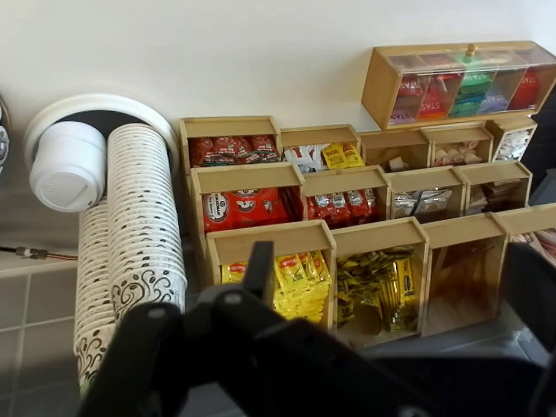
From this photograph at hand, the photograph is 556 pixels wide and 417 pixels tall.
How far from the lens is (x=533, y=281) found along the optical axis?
133mm

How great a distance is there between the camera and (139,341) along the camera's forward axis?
0.099 metres

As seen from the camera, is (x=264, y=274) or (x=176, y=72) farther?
(x=176, y=72)

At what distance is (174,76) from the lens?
630 millimetres

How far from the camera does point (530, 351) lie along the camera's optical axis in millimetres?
776

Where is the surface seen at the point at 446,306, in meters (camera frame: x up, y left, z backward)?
(-0.187, -0.322, -0.791)

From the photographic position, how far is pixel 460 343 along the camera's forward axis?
0.763m

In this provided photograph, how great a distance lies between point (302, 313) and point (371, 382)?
560mm

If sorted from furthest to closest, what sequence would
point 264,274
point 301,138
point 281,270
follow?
1. point 301,138
2. point 281,270
3. point 264,274

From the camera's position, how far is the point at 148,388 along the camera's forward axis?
0.086 meters

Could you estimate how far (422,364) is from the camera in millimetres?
92

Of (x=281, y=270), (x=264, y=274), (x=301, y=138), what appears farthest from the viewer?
(x=301, y=138)

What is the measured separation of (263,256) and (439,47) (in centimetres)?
70.6

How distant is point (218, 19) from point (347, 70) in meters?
0.228

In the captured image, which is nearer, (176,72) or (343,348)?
(343,348)

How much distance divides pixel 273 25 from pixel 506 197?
549 millimetres

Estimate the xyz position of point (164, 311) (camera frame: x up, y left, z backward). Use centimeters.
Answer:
(-2.6, 2.9, -11.0)

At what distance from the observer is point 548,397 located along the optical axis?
7.0cm

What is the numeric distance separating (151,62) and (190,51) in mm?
57

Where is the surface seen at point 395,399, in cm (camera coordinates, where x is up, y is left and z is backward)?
(-3.3, -2.0, -7.1)

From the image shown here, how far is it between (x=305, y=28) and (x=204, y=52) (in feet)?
0.497

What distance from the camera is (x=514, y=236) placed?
728 mm
